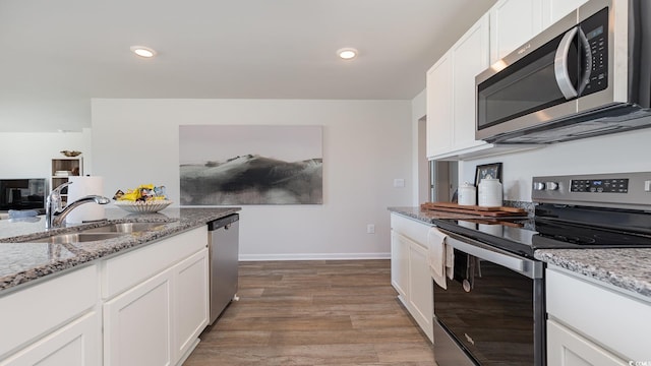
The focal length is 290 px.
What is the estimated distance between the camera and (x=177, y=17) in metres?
2.04

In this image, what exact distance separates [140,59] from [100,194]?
5.52ft

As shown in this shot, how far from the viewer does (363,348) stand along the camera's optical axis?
6.07 feet

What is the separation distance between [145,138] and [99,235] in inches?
116

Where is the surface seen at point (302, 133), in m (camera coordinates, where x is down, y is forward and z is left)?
(-0.69, 3.97, 0.32)

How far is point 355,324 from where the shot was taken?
2148 millimetres

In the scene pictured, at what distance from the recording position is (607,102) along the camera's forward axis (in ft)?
3.06

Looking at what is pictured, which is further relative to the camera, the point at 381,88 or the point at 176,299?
the point at 381,88

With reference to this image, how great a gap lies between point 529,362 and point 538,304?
8.4 inches

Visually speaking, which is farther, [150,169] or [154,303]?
[150,169]

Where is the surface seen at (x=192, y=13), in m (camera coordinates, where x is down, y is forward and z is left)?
(-1.18, 2.00, 0.93)

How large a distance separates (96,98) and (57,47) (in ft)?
5.30

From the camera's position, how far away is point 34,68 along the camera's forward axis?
2.94 metres

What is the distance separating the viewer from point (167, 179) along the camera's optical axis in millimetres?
3988

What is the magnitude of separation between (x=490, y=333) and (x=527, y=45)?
4.16 feet

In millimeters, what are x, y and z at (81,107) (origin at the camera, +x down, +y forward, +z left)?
(-1157, 4367, 3718)

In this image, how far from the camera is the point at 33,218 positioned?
70.5 inches

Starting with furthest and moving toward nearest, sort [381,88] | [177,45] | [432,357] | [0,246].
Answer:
1. [381,88]
2. [177,45]
3. [432,357]
4. [0,246]

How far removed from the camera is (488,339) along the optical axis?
1.16m

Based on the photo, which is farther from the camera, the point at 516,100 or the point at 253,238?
the point at 253,238

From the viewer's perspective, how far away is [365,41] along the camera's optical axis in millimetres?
2402

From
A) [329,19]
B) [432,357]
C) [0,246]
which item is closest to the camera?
[0,246]

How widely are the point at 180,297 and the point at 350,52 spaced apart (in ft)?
7.60
